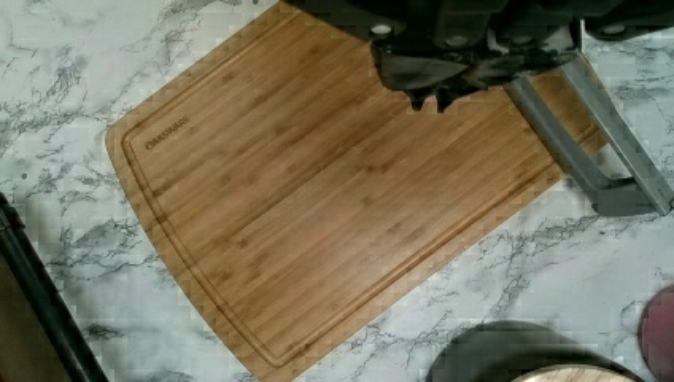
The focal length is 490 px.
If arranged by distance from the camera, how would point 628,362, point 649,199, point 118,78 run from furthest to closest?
point 118,78
point 628,362
point 649,199

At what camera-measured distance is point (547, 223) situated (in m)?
0.454

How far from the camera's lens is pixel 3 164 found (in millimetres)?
478

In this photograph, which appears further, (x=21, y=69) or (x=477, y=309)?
(x=21, y=69)

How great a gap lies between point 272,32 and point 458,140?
0.204m

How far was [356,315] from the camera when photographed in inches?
17.29

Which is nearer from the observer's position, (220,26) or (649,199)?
(649,199)

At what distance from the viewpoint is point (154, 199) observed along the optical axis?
0.463m

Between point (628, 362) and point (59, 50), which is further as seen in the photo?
point (59, 50)

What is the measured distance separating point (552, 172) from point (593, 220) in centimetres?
6.2

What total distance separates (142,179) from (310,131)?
166mm

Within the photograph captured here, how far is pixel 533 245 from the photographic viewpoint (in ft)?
1.483

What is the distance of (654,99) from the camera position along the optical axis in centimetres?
46.0

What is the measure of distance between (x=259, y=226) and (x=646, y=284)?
35.2 cm

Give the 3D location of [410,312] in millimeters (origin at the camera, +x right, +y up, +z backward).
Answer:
(61, -117, -452)

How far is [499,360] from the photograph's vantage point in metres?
0.334

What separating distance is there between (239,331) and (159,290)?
0.085 metres

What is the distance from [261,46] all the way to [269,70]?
0.025m

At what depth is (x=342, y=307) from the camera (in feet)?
1.445

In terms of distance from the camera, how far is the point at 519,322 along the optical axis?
44.3 cm

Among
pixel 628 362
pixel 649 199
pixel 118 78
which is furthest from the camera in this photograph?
pixel 118 78

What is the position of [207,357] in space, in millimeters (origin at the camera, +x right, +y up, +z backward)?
(-124, -155, -446)

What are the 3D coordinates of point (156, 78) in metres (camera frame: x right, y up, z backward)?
(-0.182, 0.104, -0.476)
